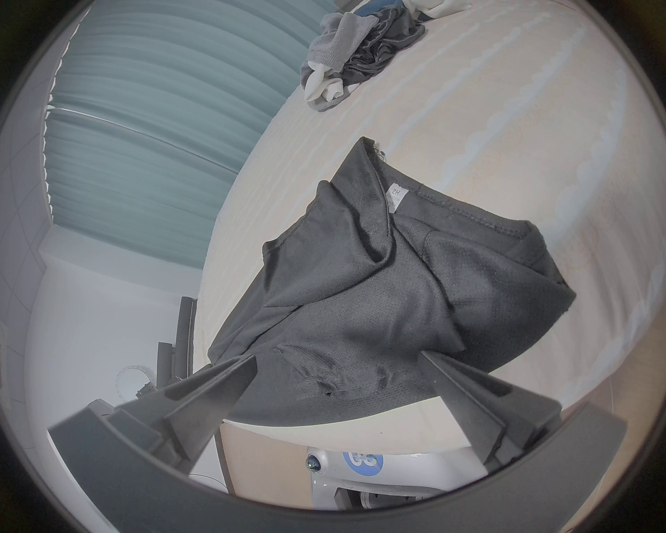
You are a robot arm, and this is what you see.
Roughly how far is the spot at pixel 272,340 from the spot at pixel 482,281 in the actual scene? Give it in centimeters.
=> 21.0 cm.
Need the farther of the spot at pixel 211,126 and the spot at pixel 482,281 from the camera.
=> The spot at pixel 211,126.
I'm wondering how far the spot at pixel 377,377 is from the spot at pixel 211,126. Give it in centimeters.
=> 182.6 cm.
